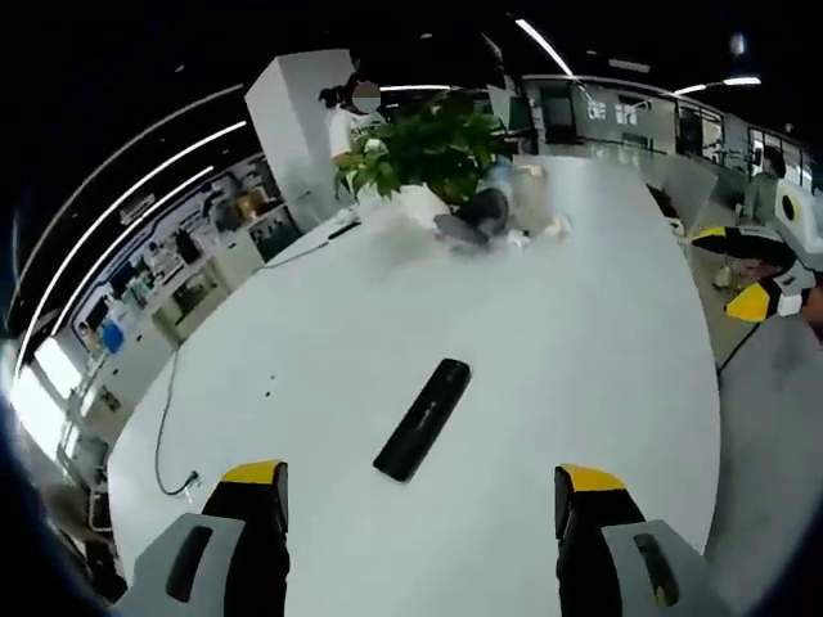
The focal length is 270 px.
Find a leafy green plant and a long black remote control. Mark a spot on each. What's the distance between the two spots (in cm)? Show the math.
Leafy green plant: at (444, 147), depth ≈ 42.2 cm
Long black remote control: at (416, 433), depth ≈ 26.1 cm
Difference across the image ≈ 45.0 cm
Depth difference = 42.2 - 26.1 = 16.1 cm
Total distance = sqrt(difference across the image^2 + depth difference^2) = sqrt(45.0^2 + 16.1^2) = 47.8 cm
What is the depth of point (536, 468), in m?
0.214
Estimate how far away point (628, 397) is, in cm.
22.9
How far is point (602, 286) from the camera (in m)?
0.354
